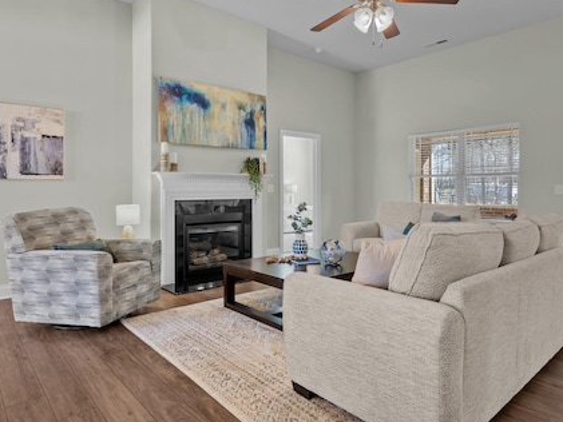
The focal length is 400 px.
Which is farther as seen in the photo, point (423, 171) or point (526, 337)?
point (423, 171)

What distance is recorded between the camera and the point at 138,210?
4.38 m

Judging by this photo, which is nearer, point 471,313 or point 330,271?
point 471,313

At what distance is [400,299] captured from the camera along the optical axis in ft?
5.19

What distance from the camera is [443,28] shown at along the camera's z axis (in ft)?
16.8

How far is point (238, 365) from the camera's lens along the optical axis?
8.16ft

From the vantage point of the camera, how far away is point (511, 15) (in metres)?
4.73

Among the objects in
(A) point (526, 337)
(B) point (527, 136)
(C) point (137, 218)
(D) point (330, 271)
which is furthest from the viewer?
(B) point (527, 136)

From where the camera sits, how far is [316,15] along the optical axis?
483cm

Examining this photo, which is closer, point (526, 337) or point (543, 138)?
point (526, 337)

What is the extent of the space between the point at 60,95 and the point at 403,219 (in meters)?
4.18

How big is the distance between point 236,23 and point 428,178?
12.4 feet

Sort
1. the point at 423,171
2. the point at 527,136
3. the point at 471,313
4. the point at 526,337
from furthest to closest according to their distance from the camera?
1. the point at 423,171
2. the point at 527,136
3. the point at 526,337
4. the point at 471,313

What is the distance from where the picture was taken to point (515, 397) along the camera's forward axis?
6.84 feet

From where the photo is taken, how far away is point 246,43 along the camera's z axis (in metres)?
5.07

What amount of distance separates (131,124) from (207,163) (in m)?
1.02

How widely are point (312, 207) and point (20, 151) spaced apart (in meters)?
4.29

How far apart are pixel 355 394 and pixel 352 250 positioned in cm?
304

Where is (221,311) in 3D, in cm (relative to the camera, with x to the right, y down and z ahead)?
(-52, 88, 355)

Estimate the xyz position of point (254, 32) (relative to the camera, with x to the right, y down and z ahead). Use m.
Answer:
(-0.35, -2.37, 5.14)

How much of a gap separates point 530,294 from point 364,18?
7.18 feet

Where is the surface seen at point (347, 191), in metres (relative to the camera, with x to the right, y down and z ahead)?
(1.22, -0.37, 7.27)

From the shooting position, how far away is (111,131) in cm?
465
